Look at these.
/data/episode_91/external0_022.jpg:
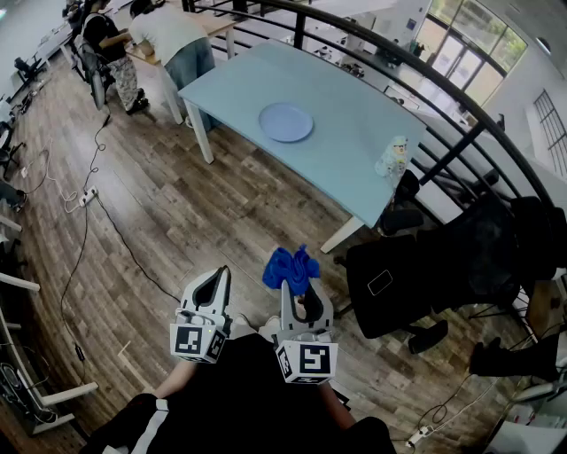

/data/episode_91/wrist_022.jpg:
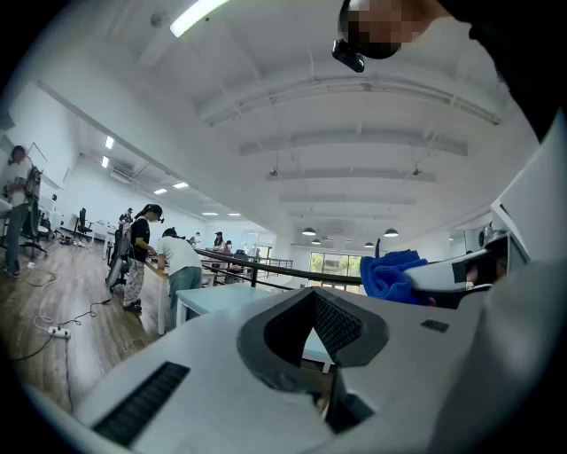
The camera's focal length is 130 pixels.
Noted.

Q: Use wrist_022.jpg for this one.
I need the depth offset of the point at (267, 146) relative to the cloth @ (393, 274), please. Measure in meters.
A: 2.84
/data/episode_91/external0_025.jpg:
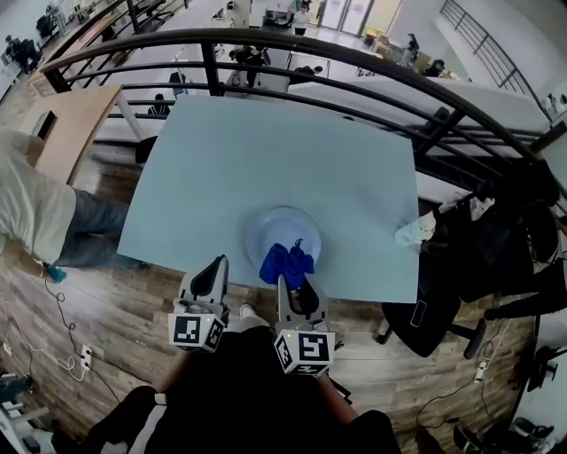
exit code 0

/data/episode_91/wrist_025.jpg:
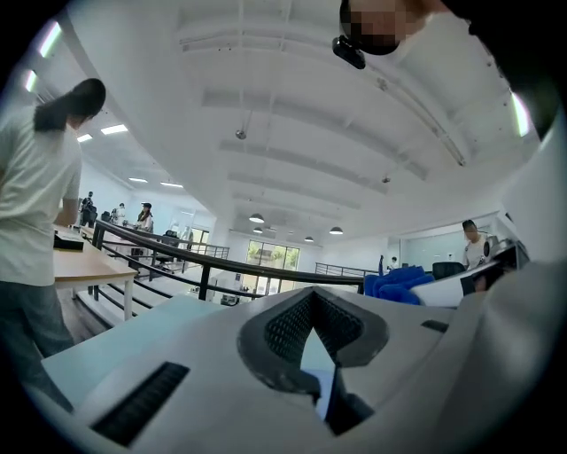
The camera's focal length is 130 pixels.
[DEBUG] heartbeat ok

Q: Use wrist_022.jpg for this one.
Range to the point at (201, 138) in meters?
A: 2.18
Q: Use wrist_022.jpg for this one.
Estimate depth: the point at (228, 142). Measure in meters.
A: 2.83
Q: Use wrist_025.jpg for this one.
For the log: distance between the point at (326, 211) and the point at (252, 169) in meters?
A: 3.82
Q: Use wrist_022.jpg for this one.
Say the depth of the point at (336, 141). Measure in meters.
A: 2.44
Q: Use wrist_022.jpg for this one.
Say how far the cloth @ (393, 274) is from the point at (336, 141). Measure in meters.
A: 3.09
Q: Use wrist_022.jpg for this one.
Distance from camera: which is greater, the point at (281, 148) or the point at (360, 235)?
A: point at (360, 235)
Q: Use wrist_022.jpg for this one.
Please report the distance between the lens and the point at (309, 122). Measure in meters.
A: 2.28
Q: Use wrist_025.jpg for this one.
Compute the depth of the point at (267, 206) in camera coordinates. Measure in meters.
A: 6.21
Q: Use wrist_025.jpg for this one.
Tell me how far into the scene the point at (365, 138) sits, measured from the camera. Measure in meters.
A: 2.26
